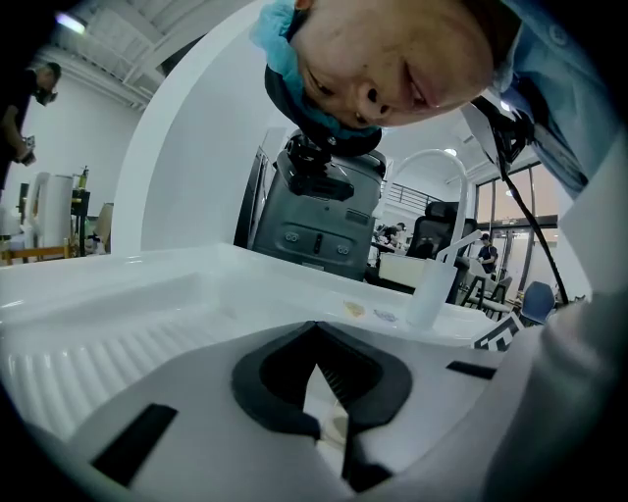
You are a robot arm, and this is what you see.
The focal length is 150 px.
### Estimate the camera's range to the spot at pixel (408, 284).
around 640 millimetres

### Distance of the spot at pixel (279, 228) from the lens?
around 608 millimetres

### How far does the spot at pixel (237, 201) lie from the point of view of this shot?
around 333 millimetres

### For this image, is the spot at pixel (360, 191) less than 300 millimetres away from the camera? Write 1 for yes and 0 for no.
0

